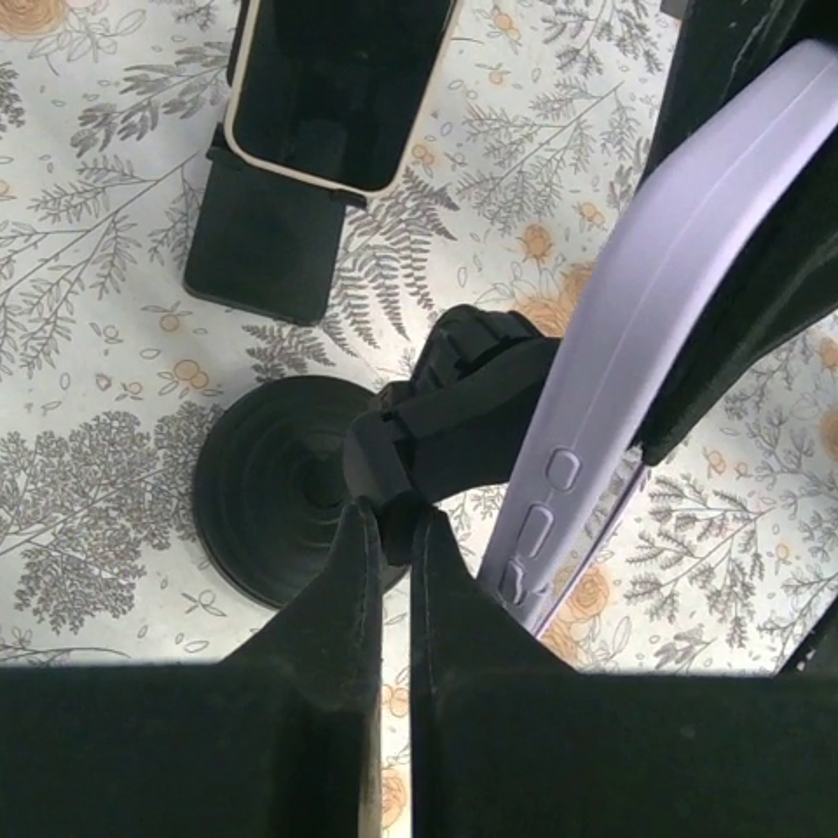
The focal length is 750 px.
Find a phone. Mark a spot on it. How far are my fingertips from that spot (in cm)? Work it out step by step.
Where the fingertips would meet: pixel (402, 521), depth ≈ 14.9 cm
Phone: pixel (341, 56), depth ≈ 28.9 cm
Forward = object depth - fingertip depth = 28.9 - 14.9 = 14.0 cm
Right of the fingertips ≈ -2.6 cm
Down from the fingertips ≈ -16.2 cm
Distance = sqrt(forward^2 + right^2 + down^2) = sqrt(14.0^2 + (-2.6)^2 + (-16.2)^2) = 21.6 cm
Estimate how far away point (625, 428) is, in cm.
8.6
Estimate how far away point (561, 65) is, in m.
0.469
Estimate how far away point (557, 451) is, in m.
0.092
